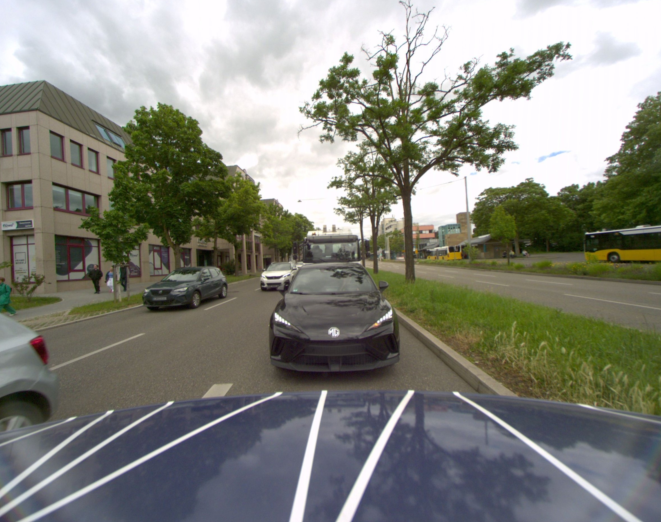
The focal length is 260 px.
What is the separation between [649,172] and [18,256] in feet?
163

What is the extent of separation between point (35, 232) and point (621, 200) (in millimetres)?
47083

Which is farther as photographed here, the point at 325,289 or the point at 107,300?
the point at 107,300

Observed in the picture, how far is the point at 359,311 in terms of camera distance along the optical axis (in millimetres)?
3596

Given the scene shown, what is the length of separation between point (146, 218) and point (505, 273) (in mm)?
26606

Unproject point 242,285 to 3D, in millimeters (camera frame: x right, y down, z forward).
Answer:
(-6846, 1868, 19618)

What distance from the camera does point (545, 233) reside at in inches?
2361

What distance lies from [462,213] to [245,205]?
197ft

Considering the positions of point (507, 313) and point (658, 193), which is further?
point (658, 193)

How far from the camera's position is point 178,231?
15362 millimetres

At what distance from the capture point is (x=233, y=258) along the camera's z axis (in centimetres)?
3345

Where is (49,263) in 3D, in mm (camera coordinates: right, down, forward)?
(-17057, 153, 15180)

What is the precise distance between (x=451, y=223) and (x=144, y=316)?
229ft

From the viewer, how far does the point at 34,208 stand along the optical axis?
15116 millimetres

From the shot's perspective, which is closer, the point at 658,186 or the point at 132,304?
the point at 132,304

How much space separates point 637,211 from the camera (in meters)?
23.8

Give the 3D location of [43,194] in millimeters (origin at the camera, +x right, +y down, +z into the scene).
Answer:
(-17349, -4014, 15140)

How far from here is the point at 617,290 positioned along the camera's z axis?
11.1 meters

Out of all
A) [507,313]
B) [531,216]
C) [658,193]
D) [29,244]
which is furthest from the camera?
[531,216]

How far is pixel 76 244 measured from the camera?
17221 mm

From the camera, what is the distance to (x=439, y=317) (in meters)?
5.82

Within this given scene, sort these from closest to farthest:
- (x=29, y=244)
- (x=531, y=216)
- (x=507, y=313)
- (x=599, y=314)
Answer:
(x=507, y=313) < (x=599, y=314) < (x=29, y=244) < (x=531, y=216)

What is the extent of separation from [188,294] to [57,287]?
45.7ft
